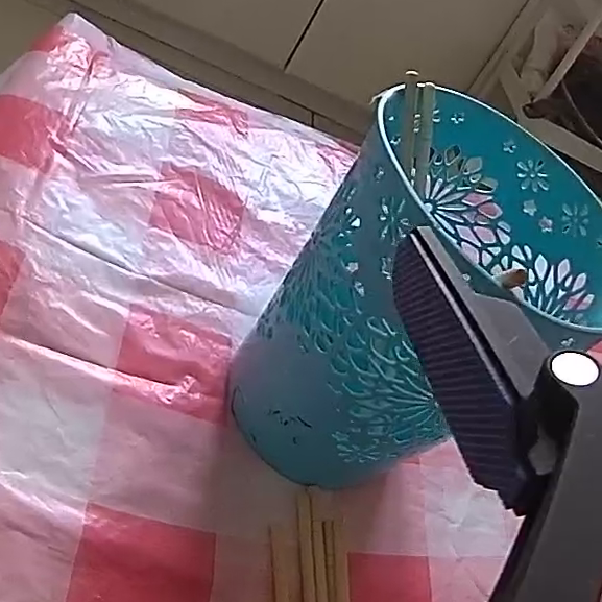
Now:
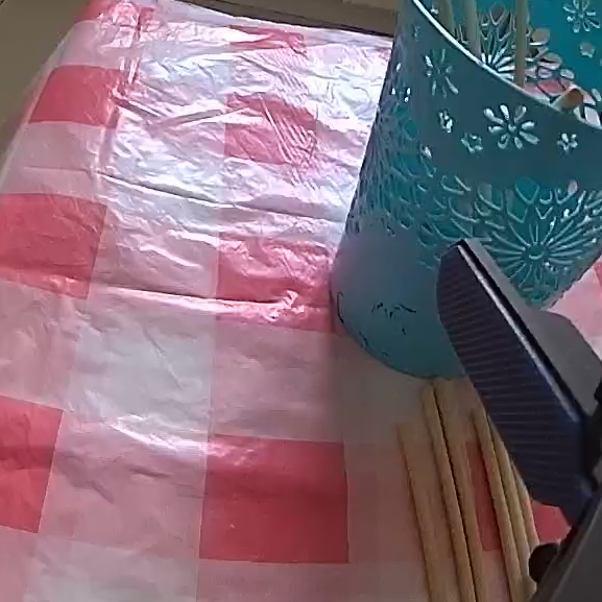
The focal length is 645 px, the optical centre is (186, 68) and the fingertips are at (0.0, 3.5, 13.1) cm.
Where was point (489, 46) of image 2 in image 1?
[437, 183]
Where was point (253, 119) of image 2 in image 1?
[183, 193]
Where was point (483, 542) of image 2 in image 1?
out of view
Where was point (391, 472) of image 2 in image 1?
[257, 568]
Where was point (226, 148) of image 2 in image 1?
[152, 218]
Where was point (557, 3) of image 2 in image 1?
[512, 158]
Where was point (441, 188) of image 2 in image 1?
[366, 326]
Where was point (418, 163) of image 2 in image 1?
[349, 296]
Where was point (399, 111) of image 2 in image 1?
[340, 240]
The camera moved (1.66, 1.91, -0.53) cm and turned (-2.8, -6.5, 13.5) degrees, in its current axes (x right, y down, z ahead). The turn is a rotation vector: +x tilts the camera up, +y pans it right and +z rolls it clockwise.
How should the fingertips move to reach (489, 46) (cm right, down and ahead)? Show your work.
Same point in image 1: (437, 183)
Lens distortion: too large to triangulate
Depth by eye ≈ 27.2 cm
Right of the camera ≈ 13.9 cm
Down from the camera ≈ -1.0 cm
Offset = (right, down, depth) - fingertips = (13.9, -1.0, 27.2) - (0.0, 3.5, 13.1) = (13.9, -4.5, 14.1) cm
Between the fingers? no
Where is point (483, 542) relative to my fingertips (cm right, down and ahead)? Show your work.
Same point in image 1: out of view, so can't triangulate
Depth by eye ≈ 18.6 cm
Right of the camera ≈ 12.0 cm
Down from the camera ≈ 19.1 cm
Offset = (right, down, depth) - fingertips = (12.0, 19.1, 18.6) - (0.0, 3.5, 13.1) = (12.0, 15.6, 5.5) cm
Between the fingers? no
